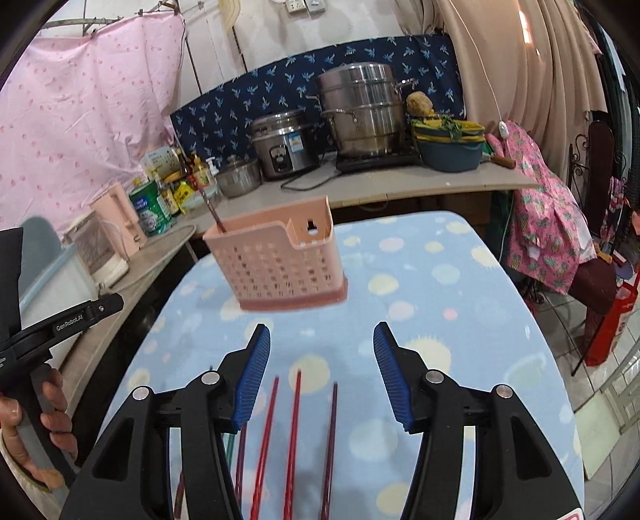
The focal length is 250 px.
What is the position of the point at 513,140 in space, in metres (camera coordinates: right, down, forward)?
(0.746, -0.501, 0.651)

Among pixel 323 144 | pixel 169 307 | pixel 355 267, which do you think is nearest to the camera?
pixel 355 267

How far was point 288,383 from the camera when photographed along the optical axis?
0.908 ft

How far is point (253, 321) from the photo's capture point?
38.1cm

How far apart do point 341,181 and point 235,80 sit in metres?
0.780

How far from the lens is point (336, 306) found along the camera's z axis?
0.363m

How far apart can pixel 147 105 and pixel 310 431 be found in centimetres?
135.6

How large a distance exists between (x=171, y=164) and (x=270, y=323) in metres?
1.146

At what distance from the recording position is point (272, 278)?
356mm

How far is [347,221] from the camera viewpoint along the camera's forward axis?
676 mm

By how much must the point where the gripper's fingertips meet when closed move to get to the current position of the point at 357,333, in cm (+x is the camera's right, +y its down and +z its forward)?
(4.5, 4.8, 18.6)

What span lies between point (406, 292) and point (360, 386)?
0.157 meters

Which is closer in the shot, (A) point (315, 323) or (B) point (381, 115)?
(A) point (315, 323)

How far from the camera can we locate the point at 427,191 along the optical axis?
56.9 centimetres

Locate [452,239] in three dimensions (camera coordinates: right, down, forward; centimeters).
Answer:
(24.8, -5.7, 42.4)

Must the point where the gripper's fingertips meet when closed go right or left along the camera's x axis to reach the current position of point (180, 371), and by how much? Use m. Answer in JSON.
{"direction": "left", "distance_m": 0.227}

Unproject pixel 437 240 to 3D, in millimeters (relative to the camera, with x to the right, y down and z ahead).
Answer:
(218, -53, 433)

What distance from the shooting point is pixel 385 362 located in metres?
0.095

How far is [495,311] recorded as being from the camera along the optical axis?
0.269m

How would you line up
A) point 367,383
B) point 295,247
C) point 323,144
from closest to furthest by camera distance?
1. point 367,383
2. point 295,247
3. point 323,144

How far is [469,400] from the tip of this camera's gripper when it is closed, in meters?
0.082

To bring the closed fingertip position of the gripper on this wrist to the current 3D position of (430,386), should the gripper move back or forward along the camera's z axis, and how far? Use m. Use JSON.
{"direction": "back", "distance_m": 0.062}

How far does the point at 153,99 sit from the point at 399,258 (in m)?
1.288

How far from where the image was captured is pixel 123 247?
2.004 feet

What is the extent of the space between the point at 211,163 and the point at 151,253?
0.674 metres

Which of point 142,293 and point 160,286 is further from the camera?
point 160,286

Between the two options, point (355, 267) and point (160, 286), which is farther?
point (160, 286)
